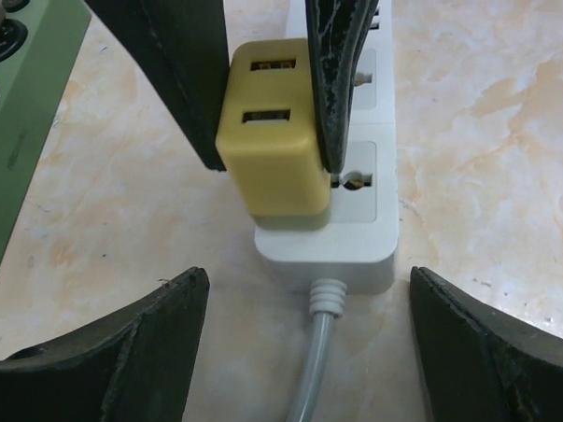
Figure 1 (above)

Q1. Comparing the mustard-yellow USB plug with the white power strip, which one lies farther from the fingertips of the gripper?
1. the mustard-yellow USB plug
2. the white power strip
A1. 1

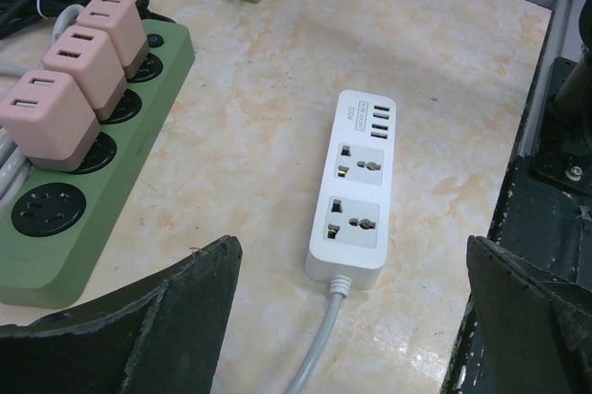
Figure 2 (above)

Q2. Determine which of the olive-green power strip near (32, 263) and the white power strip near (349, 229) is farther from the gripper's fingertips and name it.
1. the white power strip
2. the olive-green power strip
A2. 2

